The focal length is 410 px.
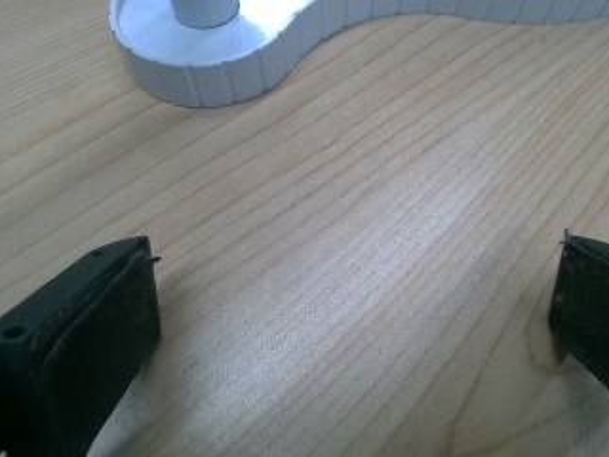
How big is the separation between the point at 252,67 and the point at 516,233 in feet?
0.28

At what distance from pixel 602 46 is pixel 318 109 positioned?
9.8cm

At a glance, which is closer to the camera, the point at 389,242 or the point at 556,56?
the point at 389,242

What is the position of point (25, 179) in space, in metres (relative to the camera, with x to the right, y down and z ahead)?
(-0.077, -0.014, 0.115)

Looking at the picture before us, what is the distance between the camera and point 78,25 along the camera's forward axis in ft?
0.47

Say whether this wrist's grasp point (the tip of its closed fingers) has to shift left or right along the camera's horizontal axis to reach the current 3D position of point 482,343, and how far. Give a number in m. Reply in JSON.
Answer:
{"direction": "right", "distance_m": 0.029}

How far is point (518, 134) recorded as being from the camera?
4.69 inches

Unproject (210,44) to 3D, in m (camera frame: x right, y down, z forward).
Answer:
(-0.027, -0.052, 0.118)

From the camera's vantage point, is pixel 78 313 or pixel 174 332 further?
pixel 174 332

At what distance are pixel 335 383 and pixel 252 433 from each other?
0.02 m

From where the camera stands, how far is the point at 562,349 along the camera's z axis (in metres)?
0.09

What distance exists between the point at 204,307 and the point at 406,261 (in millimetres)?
50

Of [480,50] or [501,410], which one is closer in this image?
[501,410]

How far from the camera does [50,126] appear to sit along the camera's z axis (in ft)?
0.41

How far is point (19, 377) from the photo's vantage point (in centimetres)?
5.3

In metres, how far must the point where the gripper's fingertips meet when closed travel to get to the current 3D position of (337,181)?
0.02

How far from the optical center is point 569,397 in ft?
0.29

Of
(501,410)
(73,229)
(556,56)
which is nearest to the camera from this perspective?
(501,410)

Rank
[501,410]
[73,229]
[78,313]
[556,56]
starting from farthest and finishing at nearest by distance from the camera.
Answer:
[556,56]
[73,229]
[501,410]
[78,313]

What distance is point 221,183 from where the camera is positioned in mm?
113

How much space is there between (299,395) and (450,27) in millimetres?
127

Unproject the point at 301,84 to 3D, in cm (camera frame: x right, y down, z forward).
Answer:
(-0.1, -4.5, 12.9)

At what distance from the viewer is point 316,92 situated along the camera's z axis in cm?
12.8

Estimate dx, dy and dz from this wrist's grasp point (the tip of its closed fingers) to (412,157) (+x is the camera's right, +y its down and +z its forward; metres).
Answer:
(0.019, -0.028, 0.003)

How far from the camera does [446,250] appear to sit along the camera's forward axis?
10.3 cm

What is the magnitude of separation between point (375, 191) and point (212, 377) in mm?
62

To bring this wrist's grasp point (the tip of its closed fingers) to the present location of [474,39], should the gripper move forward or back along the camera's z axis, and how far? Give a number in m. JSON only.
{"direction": "forward", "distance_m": 0.024}
